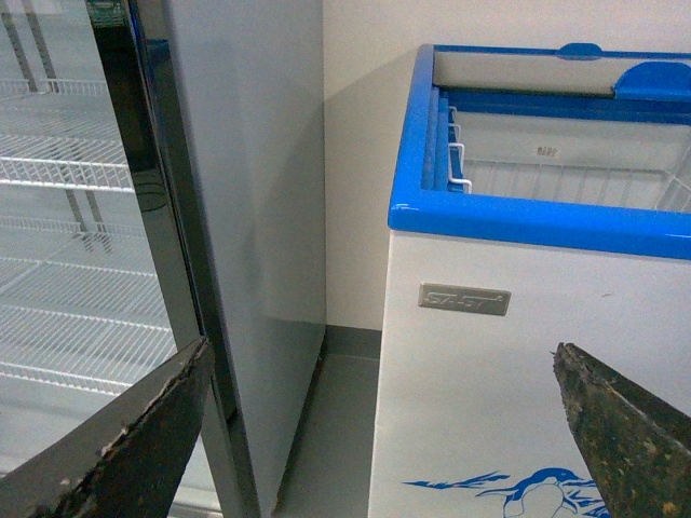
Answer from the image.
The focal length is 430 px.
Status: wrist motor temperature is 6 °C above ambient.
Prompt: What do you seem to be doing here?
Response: Approaching empty store coolers

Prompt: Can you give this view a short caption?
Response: An empty upright fridge stands beside a white chest freezer with a bright blue rim.

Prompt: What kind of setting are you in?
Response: Indoors, with commercial refrigeration units

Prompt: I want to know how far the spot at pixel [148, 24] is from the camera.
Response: 29.1cm

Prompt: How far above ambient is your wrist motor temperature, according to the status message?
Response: 6 °C

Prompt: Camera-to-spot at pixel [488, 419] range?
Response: 39.9cm

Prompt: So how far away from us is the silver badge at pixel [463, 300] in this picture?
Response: 33.5cm

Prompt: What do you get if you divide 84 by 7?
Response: Dividing 84 by 7 gives 12.

